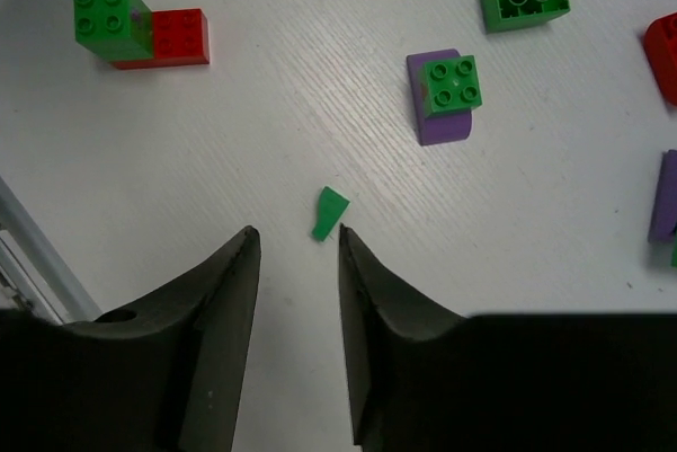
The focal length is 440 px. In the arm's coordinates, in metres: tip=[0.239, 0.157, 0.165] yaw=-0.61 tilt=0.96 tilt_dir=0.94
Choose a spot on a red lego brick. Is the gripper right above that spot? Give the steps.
Red lego brick: pixel (660, 37)
Going straight down, the gripper lands at: (302, 228)
Offset right in the image ≈ 0.240 m
Offset up in the image ≈ 0.128 m
Image right, in the arm's axes = (cos(yaw), sin(yaw)) = (cos(-0.61), sin(-0.61)) = (0.820, -0.573)
Image up, in the arm's axes = (-sin(yaw), cos(yaw)) = (0.573, 0.820)
Move = offset right * image right + offset up * image up = 0.240 * (0.820, -0.573) + 0.128 * (0.573, 0.820) = (0.270, -0.033) m
Goal = tip + move = (0.239, 0.157) + (0.270, -0.033) = (0.509, 0.124) m
Distance to move = sqrt(0.270^2 + (-0.033)^2) = 0.272 m
Lined up (within 0.02 m)? 0.272 >= 0.02, so no
